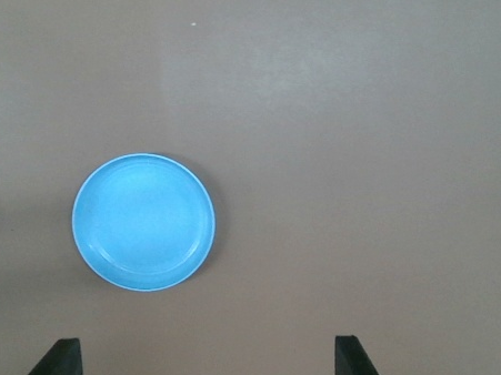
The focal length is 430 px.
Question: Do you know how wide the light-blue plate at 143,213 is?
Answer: Roughly 19.6 centimeters

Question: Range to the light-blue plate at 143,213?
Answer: Roughly 61.0 centimeters

